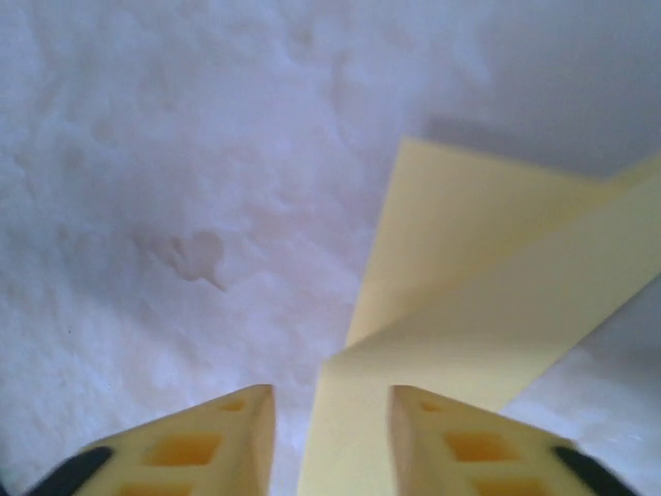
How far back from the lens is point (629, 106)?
approximately 9.9 centimeters
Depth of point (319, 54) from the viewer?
approximately 15.0 centimeters
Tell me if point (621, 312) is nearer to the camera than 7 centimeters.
no
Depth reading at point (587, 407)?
approximately 10.9 centimeters
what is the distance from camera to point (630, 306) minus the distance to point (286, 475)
approximately -7.2 centimeters
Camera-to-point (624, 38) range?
approximately 9.9 centimeters
